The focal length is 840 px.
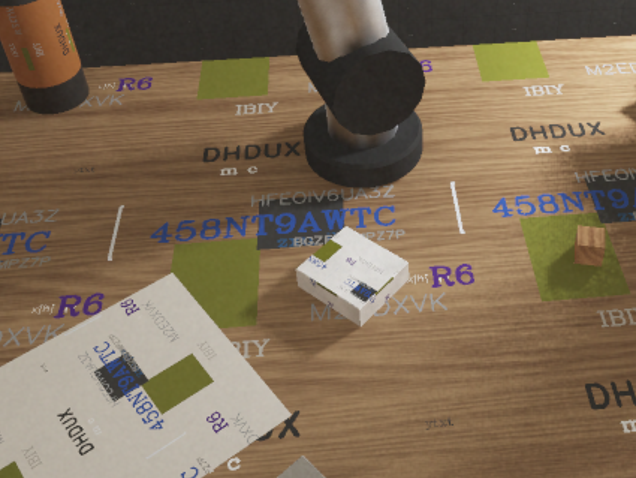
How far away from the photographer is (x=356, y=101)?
2.756ft

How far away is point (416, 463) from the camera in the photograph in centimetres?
69.4

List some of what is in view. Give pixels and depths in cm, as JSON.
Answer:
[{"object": "box", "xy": [352, 274], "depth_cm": 80.4}, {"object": "cube", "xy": [590, 246], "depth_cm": 80.0}]

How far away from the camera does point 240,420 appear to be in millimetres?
739

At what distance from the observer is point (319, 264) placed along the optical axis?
81.7 cm

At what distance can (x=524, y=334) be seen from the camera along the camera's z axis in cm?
77.0

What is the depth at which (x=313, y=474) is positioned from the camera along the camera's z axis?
0.645m

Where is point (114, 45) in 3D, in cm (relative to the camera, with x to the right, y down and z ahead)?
(-32.5, -31.1, 137.8)

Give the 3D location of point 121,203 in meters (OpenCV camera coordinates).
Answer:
(-0.210, -0.040, 0.939)

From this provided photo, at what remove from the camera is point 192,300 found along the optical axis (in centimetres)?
83.5

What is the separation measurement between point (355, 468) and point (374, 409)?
55 millimetres

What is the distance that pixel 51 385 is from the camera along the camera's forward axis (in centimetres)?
78.3
